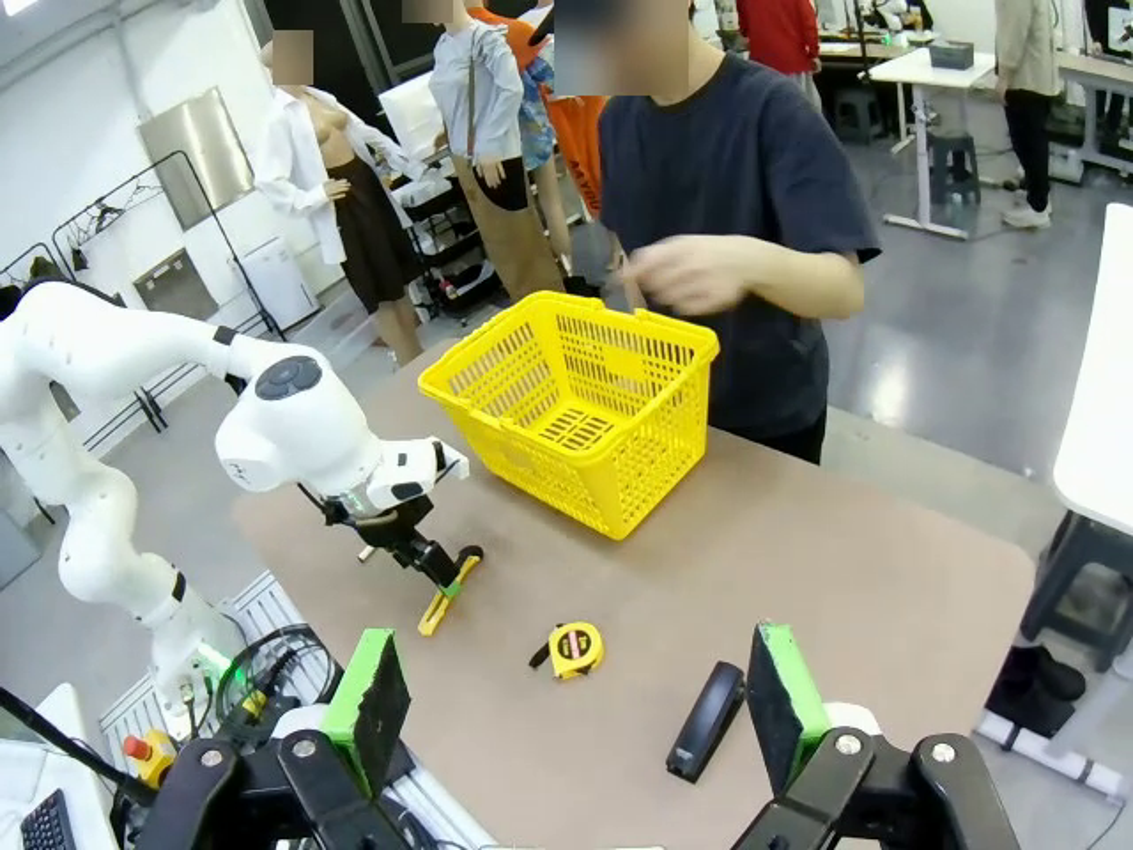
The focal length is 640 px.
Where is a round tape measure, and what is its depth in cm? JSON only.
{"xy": [570, 650], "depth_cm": 68.4}
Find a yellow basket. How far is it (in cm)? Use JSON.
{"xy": [611, 505], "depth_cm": 74.1}
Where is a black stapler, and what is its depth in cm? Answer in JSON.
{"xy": [707, 718], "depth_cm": 55.2}
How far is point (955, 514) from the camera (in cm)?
170.8
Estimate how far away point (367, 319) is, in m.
3.710
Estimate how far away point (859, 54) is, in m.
3.347
